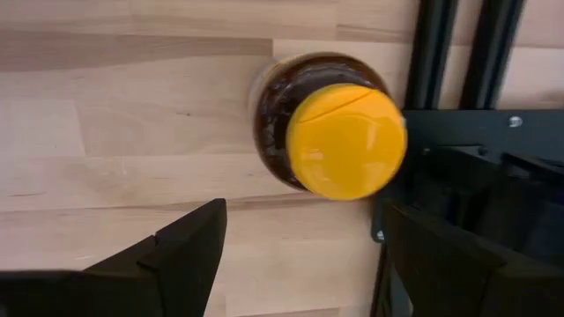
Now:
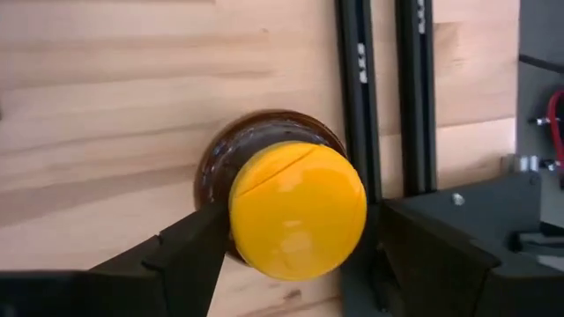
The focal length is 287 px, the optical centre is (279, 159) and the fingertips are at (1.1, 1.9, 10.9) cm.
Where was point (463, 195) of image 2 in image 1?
[522, 118]
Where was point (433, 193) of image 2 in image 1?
[490, 111]
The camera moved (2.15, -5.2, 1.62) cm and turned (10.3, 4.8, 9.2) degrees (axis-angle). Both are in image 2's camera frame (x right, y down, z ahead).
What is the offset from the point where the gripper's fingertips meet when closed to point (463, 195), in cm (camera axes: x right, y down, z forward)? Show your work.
Same point in image 1: (522, 118)
Lens distortion: small
Without the rotation = (522, 118) rotated by (-10.3, -4.8, -9.2) degrees = (475, 137)
Disparity in y = 137 - 195 = -58 px
Pixels from centre = 137 - 159 = -22 px
Depth = (focal length * move down - pixels from centre * move ahead) / disparity = (287 * (-5.2) - (-22) * 1.62) / (-58) = (-1492.4 - (-35.64)) / (-58) = -1456.76 / (-58) = 25.1 cm
Right of the camera = (x - centre x) * depth / focal length = (463 - 279) * 25.1 / 287 = 16.1 cm
Down from the camera = (y - centre y) * depth / focal length = (195 - 159) * 25.1 / 287 = 3.1 cm
From the fingertips = (right, down, depth) - fingertips = (16.1, 3.1, 25.1) - (1.1, 1.9, 10.9) = (15.0, 1.2, 14.2) cm
Between the fingers? no
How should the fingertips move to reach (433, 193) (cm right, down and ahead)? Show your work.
Same point in image 1: (490, 111)
Lens distortion: small
Without the rotation = (490, 111) rotated by (-10.3, -4.8, -9.2) degrees = (446, 135)
Disparity in y = 135 - 193 = -58 px
Pixels from centre = 135 - 159 = -24 px
Depth = (focal length * move down - pixels from centre * move ahead) / disparity = (287 * (-5.2) - (-24) * 1.62) / (-58) = (-1492.4 - (-38.88)) / (-58) = -1453.52 / (-58) = 25.1 cm
Right of the camera = (x - centre x) * depth / focal length = (433 - 279) * 25.1 / 287 = 13.5 cm
Down from the camera = (y - centre y) * depth / focal length = (193 - 159) * 25.1 / 287 = 3.0 cm
From the fingertips = (right, down, depth) - fingertips = (13.5, 3.0, 25.1) - (1.1, 1.9, 10.9) = (12.4, 1.1, 14.2) cm
Between the fingers? no
